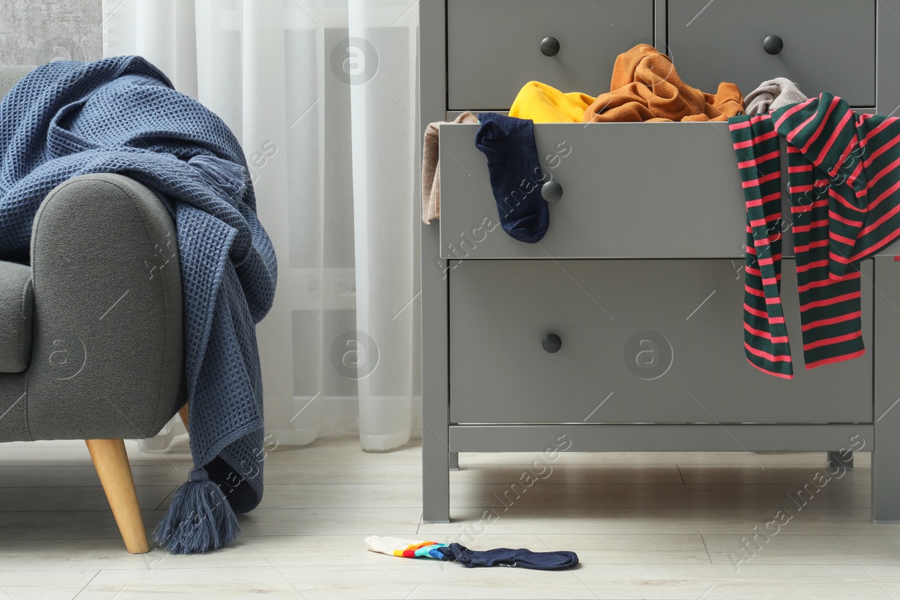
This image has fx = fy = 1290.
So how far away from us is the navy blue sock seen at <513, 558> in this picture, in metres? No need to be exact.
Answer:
2.1 m
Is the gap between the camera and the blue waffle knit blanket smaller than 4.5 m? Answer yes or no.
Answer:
Yes
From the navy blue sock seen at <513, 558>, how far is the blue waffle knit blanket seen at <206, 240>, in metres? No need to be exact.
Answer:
0.7 m
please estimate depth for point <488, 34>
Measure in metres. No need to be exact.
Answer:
2.3 m
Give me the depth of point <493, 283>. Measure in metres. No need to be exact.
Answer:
2.3 m
